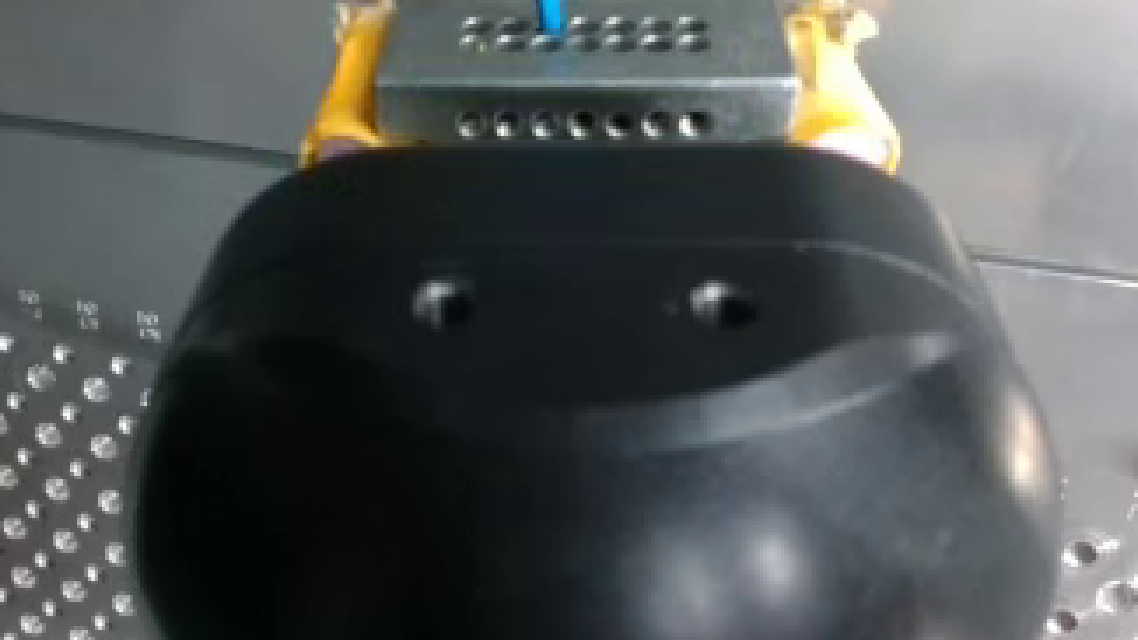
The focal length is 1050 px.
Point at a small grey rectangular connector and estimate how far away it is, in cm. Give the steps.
Position in the image: (667, 68)
Opposite edges: (383, 61), (793, 61)
Size in the image = 793 − 383 = 410 px
Physical size ≈ 4.7 cm
Depth = focal length × physical size ÷ size in the image = 1050 × 4.7 ÷ 410 = 12.0 cm
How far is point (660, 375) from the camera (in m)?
0.070
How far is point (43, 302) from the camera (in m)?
0.309
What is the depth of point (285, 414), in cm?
7.3
